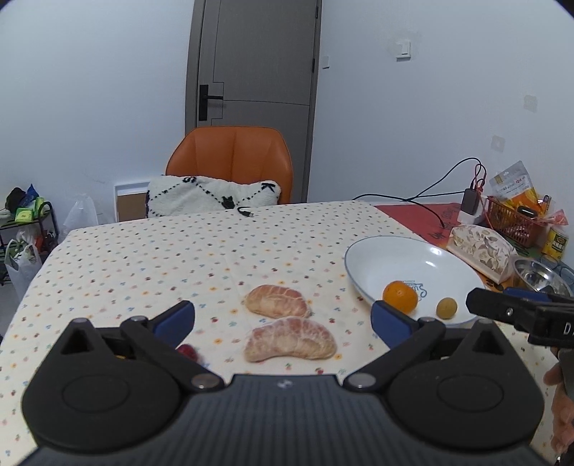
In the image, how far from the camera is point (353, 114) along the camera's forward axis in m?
1.371

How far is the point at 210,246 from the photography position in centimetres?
42.6

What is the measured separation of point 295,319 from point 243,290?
0.096 metres

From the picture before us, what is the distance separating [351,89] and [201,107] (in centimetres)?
91.8

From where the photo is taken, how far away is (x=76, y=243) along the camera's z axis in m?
0.390

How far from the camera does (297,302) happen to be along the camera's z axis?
290 mm

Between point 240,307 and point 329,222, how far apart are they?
30.0 centimetres

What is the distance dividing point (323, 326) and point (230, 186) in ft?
2.426

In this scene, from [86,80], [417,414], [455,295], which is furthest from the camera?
[86,80]

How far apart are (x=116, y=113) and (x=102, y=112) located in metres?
0.098

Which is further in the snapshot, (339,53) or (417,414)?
(339,53)

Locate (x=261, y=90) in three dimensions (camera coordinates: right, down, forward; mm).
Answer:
(-150, -985, 1560)

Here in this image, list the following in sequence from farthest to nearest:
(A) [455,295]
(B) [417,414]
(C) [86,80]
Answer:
(C) [86,80]
(A) [455,295]
(B) [417,414]

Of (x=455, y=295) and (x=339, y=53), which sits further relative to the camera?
(x=339, y=53)

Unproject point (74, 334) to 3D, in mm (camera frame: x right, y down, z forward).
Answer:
(-74, 33, 67)

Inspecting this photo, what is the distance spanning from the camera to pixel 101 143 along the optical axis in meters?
1.307

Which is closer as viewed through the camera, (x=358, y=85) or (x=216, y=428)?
(x=216, y=428)

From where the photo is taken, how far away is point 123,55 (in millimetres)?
1116

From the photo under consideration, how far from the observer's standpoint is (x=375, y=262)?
37.8 centimetres

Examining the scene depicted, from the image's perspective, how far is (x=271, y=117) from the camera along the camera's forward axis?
5.488 ft

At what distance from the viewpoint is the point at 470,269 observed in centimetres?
32.6

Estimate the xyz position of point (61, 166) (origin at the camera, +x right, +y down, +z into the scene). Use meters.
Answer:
(-1.450, -0.478, 1.229)

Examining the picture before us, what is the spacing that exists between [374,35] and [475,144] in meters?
0.824
